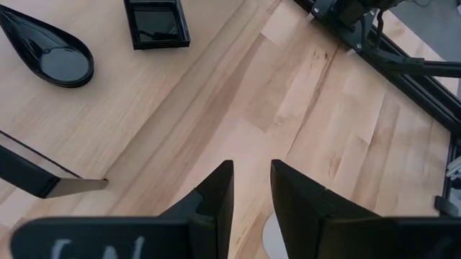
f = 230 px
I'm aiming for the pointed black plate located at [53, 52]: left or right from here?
Left
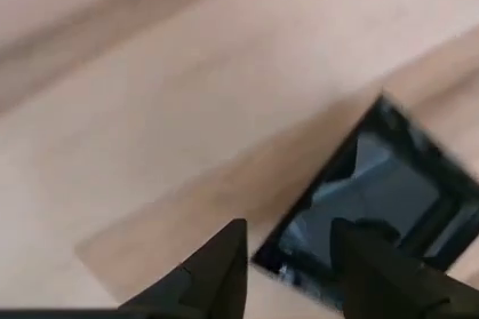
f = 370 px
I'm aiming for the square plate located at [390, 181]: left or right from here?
Right
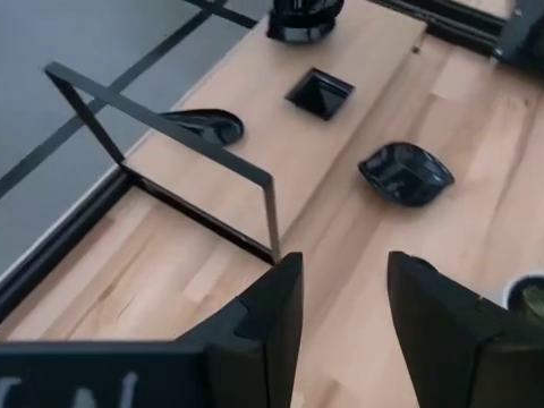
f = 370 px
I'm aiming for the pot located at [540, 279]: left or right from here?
Right
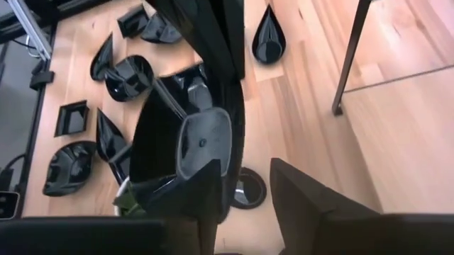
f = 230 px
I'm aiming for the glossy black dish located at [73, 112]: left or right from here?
Left
